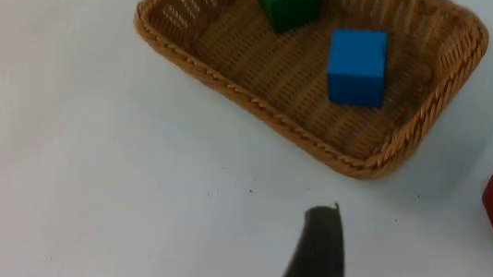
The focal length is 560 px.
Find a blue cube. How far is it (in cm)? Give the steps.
Pixel: (357, 50)
Opposite edges: (354, 104), (359, 30)
Apparent size = sqrt((359 - 354)^2 + (104 - 30)^2) = 74 px
Real size ≈ 6.8 cm
Depth = focal length * real size / apparent size = 560 * 6.8 / 74 = 51.5 cm
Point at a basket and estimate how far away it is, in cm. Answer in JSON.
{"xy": [201, 19], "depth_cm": 59.0}
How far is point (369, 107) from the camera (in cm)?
52.4
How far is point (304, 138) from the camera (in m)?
0.454
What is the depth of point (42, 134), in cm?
55.2
